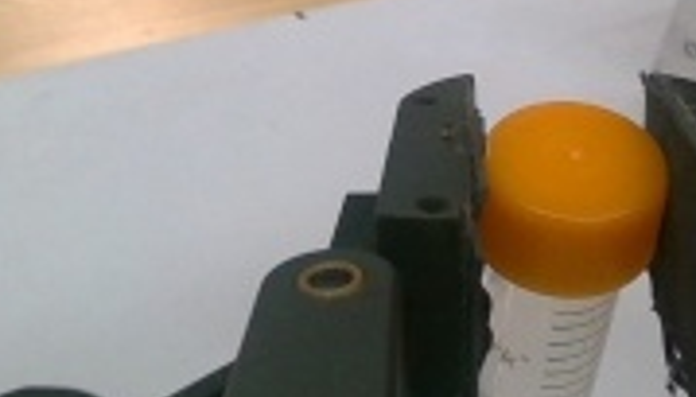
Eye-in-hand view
**Question:** How far away from the viewer does pixel <266, 142> sit? Use millimeters. Roughly is fine. Return JSON.
**Answer:** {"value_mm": 352}

**Question:** How far away from the viewer does pixel <254, 13> sit? Use millimeters. Roughly is fine. Return JSON.
**Answer:** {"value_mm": 451}

**Question:** How far away from the viewer does pixel <13, 29> sit? Use millimeters. Roughly is fine. Return JSON.
**Answer:** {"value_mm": 423}

**Question:** How far away from the viewer does pixel <29, 371> sit? Use millimeters. Roughly is fine. Return JSON.
**Answer:** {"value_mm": 273}

**Question:** How far away from the viewer does pixel <79, 83> sit? Use millimeters. Roughly is fine. Return JSON.
**Answer:** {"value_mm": 367}

**Question:** How far away from the viewer does pixel <624, 348> sit? Use millimeters. Roughly is fine. Return JSON.
**Answer:** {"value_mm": 292}

**Question:** Estimate the camera's range to pixel <130, 301>. Use millimeters. Roughly is fine. Return JSON.
**Answer:** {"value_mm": 293}

**Question:** What's the straight distance from pixel <29, 371> over to pixel <266, 142>? Use millimeters. Roughly is fine. Return JSON.
**Answer:** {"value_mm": 125}

